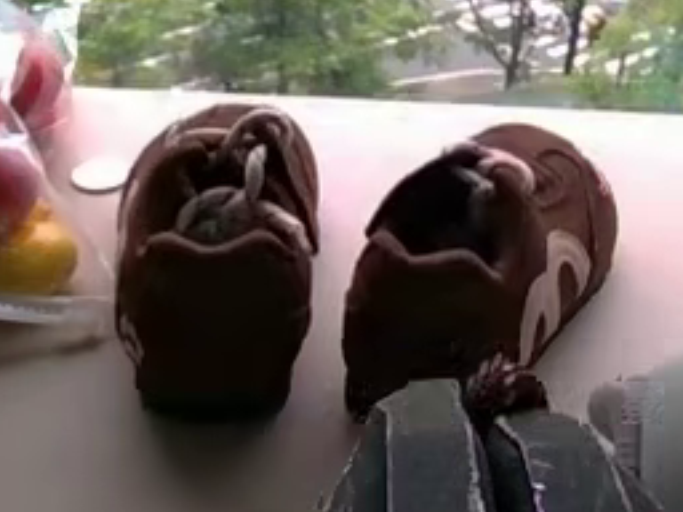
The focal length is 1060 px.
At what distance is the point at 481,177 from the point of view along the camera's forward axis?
1.184ft

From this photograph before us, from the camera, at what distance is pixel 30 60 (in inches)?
18.30

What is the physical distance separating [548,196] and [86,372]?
179mm

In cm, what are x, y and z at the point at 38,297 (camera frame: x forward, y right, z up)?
(39.6, -11.1, -1.6)

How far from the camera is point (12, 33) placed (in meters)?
0.476

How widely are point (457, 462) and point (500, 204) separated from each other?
287mm

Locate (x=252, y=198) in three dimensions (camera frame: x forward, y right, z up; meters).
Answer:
(0.355, -0.029, 0.018)

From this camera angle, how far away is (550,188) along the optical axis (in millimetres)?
397

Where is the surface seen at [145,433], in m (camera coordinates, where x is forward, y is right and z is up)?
(0.351, -0.065, -0.059)

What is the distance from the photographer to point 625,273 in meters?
0.444

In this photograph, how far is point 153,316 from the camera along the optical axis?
338 millimetres

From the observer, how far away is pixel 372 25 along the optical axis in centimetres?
103.9

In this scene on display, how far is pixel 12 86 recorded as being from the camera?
1.432 feet

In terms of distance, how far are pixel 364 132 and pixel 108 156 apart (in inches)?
5.26

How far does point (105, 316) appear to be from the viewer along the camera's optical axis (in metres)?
0.394

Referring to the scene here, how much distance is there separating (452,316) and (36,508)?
0.466ft
